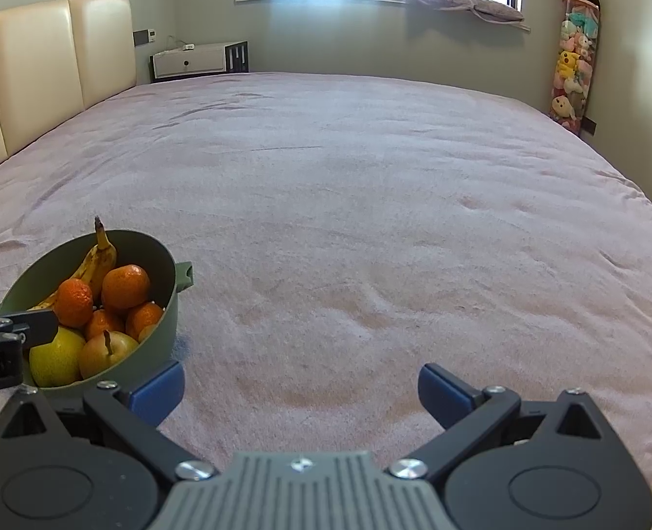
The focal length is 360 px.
- Give the depth of the spot at pixel (285, 158) relative to the camera. I need it in mm. No need to be exact.
- About 676 mm
- Could you check which is nearer to the camera, the spot at pixel (225, 288) or the spot at pixel (474, 192)?
- The spot at pixel (225, 288)
- i need the depth for the spot at pixel (181, 92)
I need it in mm. No need to be exact.
- About 1240 mm
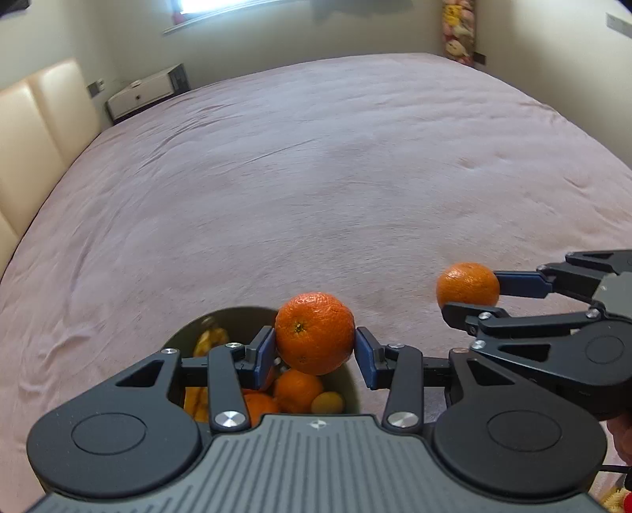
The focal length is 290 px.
- Give the depth of the orange at (315, 332) relative to the camera. I need it in mm. No need to be exact.
- About 140 mm
- Could you check which is nearer to the camera, the spot at pixel (525, 327) or the spot at pixel (202, 133)?
- The spot at pixel (525, 327)
- i need the depth for the spot at pixel (411, 131)
I need it in mm. No need to be exact.
- About 597 mm
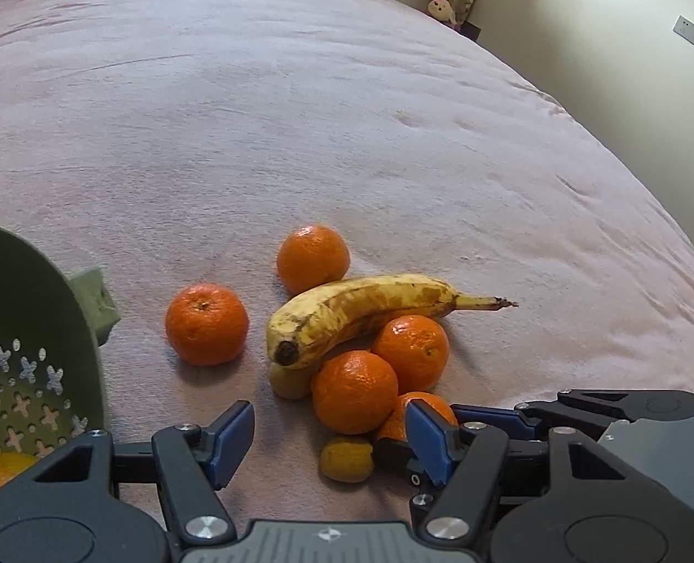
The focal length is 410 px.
- Give the depth of the spot at pixel (361, 262) relative to the camera. I need it in mm. No need to be exact.
- About 303 mm
- Could you check which is nearer to the camera, the spot at pixel (334, 375) or the spot at pixel (249, 111)?
- The spot at pixel (334, 375)
- i need the depth for the spot at pixel (357, 491)
I need it in mm. No need to be exact.
- About 195 mm
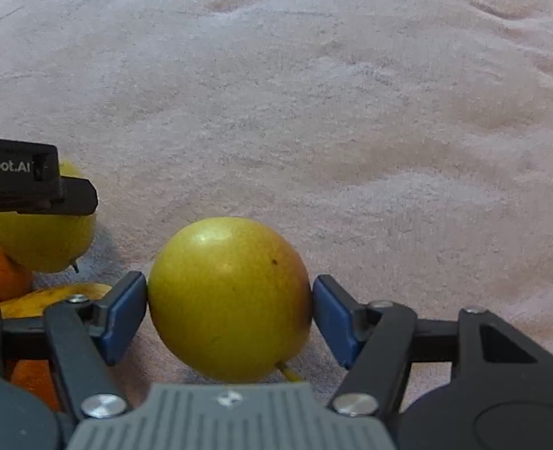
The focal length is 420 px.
- Give the depth of the pink plush blanket at (352, 52) relative to the camera. I need it in mm. No need to be exact.
- About 315 mm
- Could you check which is nearer to the camera, the reddish blush at (297, 280) or the spot at pixel (362, 218)?
- The reddish blush at (297, 280)
- i need the depth for the spot at pixel (208, 197)
I need it in mm. No need to be exact.
- About 257 mm
